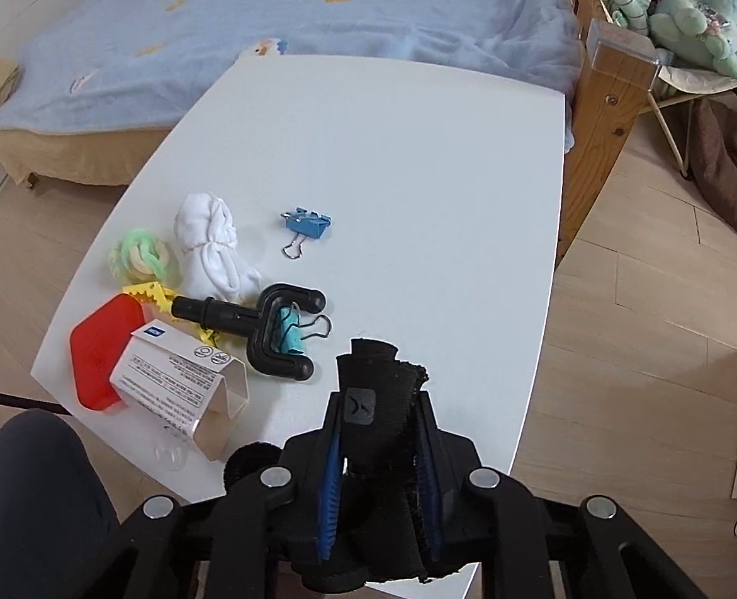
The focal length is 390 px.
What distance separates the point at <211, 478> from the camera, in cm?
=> 18.2 centimeters
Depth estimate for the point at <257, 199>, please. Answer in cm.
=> 25.8 centimeters
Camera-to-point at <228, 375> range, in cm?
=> 17.4 centimeters
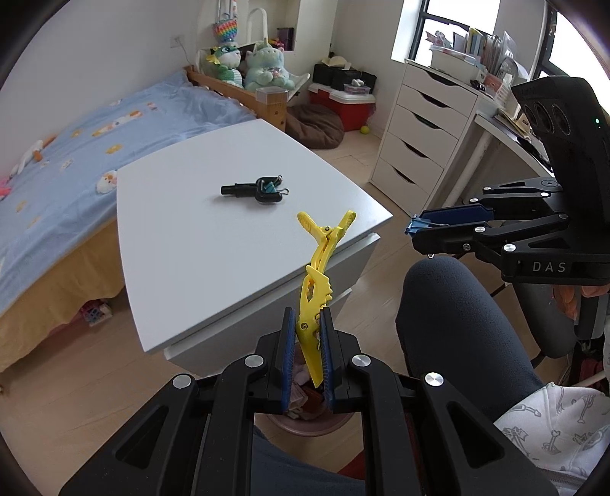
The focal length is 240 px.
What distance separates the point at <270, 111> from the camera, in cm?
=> 48.6 centimeters
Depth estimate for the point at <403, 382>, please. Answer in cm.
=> 7.2 centimeters
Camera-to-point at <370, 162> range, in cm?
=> 131.4 centimeters
